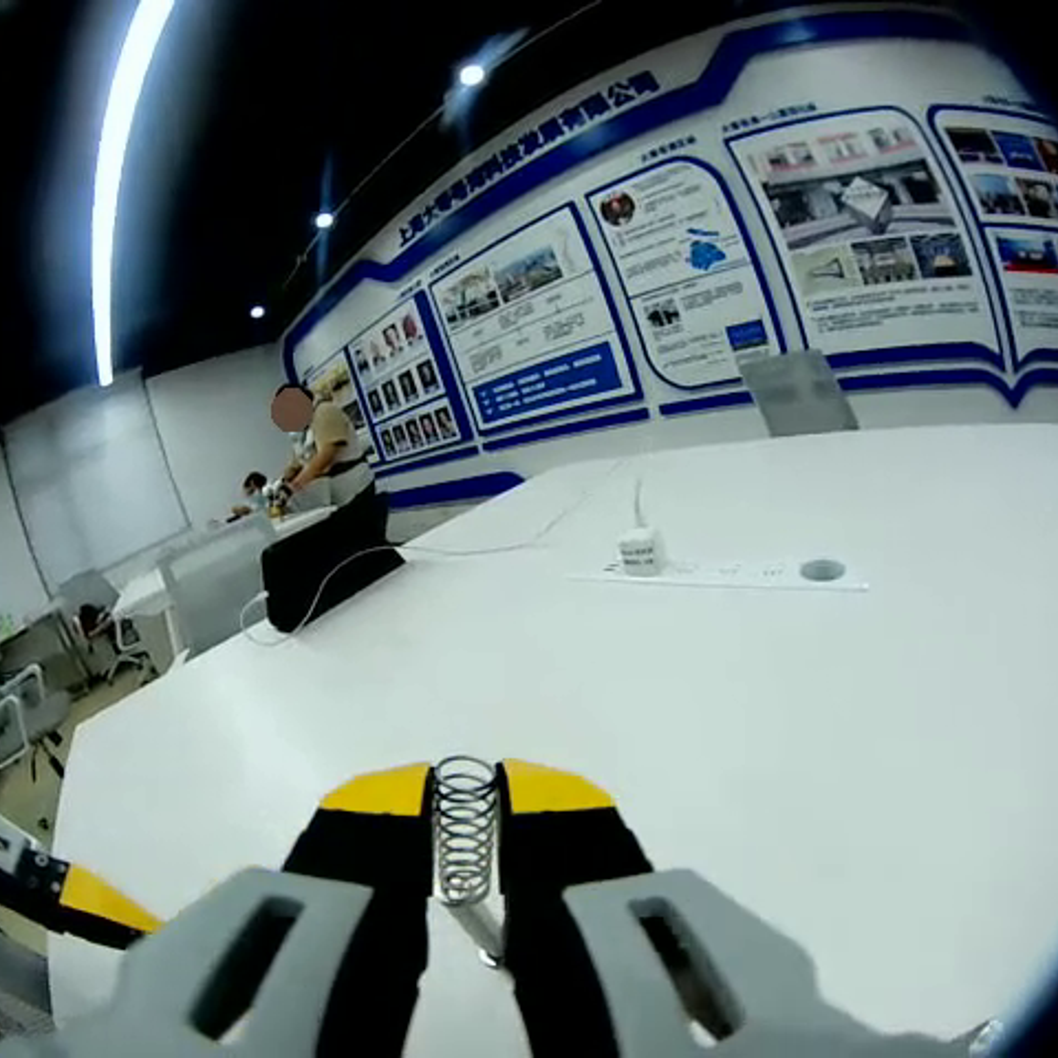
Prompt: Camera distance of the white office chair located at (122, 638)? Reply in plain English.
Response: Maybe 268.8 centimetres.

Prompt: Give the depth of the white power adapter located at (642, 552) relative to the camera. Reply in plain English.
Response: 40.2 centimetres or so.

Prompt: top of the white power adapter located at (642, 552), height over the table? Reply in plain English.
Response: It reaches 4.1 centimetres.

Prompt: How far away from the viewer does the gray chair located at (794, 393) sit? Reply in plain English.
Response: Its depth is about 102.7 centimetres.

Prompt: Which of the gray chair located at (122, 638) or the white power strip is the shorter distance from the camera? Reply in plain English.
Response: The white power strip is the nearer one.

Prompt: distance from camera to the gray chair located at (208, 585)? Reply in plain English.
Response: Somewhere near 142.0 centimetres.

